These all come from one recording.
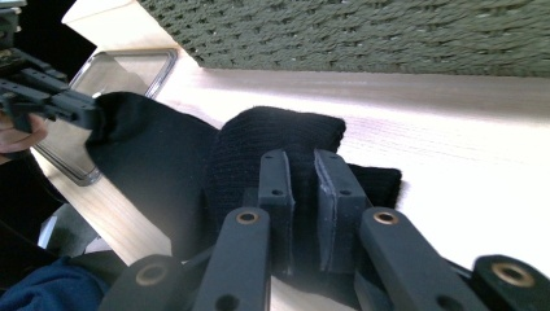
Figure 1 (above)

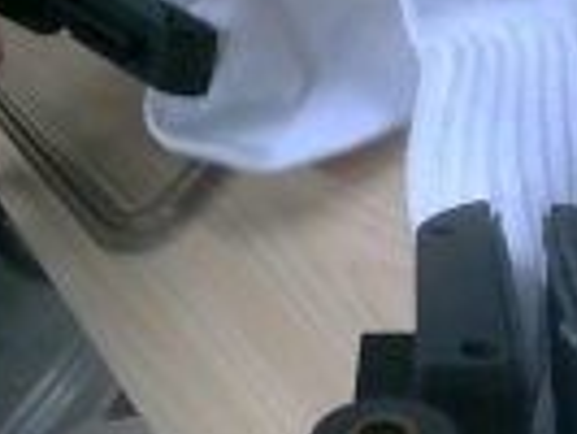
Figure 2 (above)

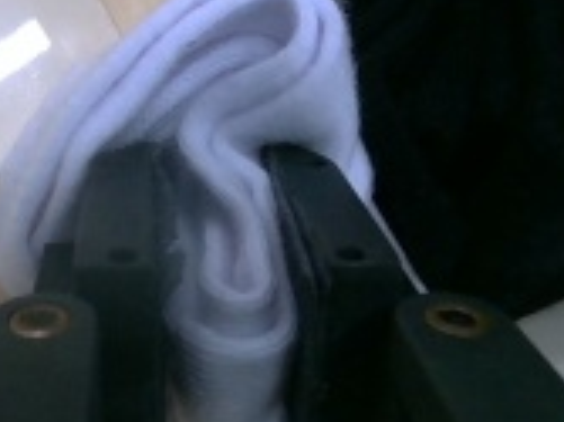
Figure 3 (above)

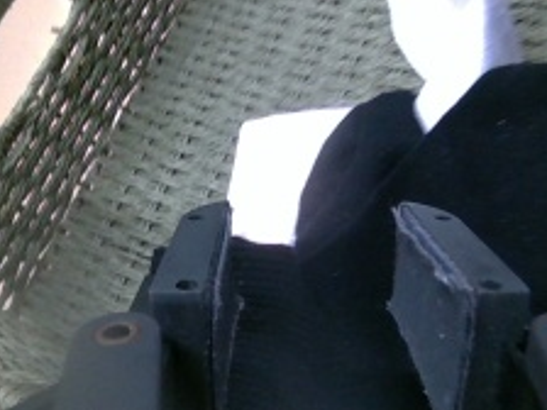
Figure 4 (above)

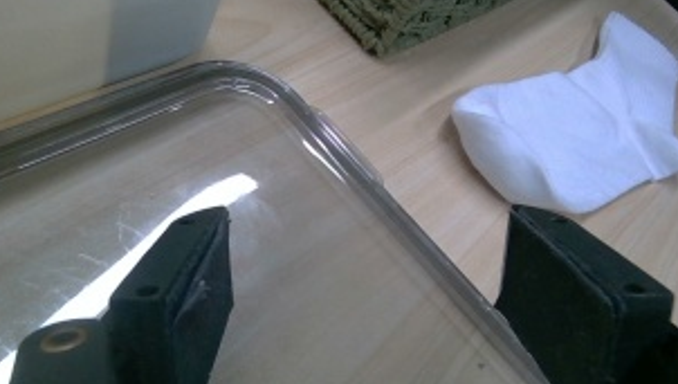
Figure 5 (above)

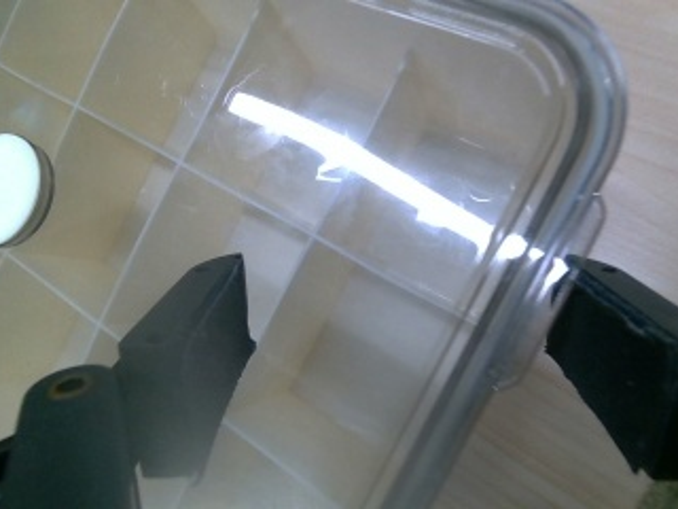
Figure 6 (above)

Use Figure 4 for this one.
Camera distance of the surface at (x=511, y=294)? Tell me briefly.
70 millimeters from the camera.
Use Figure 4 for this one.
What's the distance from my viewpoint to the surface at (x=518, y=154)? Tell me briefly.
Roughly 158 millimeters.
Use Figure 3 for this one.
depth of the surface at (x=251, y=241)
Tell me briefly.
81 millimeters or so.
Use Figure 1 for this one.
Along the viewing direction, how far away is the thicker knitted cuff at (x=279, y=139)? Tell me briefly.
Estimated at 120 millimeters.
